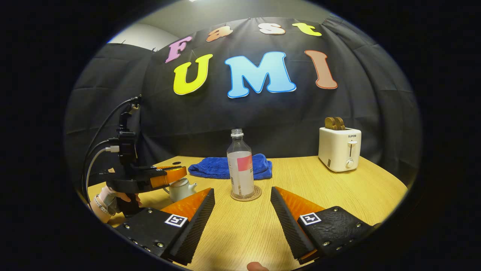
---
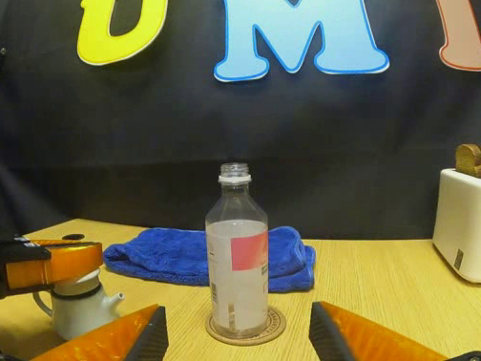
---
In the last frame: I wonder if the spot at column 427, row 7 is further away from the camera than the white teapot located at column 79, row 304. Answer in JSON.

{"answer": true}

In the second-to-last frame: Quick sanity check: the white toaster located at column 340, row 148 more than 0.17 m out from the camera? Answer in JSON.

{"answer": true}

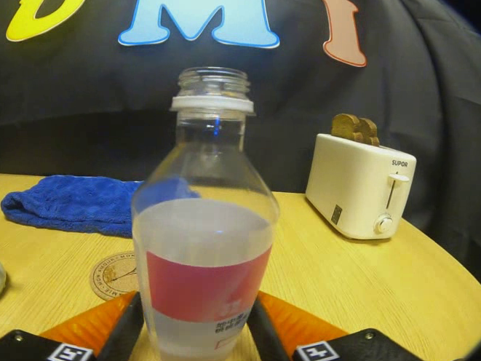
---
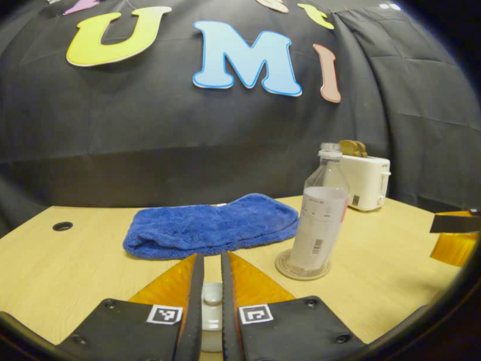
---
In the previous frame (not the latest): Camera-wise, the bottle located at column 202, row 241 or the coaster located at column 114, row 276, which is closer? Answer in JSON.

{"answer": "bottle"}

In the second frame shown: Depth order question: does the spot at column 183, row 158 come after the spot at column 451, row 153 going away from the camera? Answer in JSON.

{"answer": true}

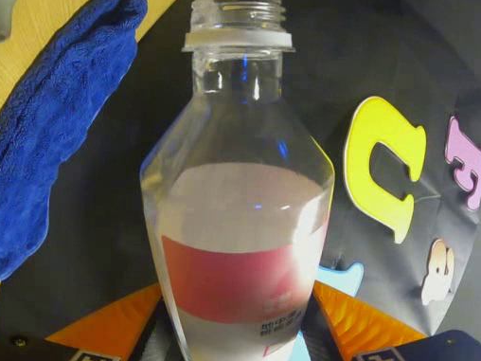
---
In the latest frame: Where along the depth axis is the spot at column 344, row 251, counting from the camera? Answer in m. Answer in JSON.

{"answer_m": 0.595}

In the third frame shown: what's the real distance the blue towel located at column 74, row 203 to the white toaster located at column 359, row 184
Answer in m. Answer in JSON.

{"answer_m": 0.414}

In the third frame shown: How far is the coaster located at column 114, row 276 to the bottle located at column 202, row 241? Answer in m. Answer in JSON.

{"answer_m": 0.182}

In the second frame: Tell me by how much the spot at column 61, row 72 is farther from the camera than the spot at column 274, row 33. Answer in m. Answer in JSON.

{"answer_m": 0.131}

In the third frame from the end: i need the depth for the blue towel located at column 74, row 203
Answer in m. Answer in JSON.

{"answer_m": 0.277}

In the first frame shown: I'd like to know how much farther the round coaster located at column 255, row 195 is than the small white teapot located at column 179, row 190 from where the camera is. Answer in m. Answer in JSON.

{"answer_m": 0.038}

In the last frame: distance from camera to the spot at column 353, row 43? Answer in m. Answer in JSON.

{"answer_m": 0.572}

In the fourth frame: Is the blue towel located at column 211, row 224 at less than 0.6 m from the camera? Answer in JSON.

{"answer": true}

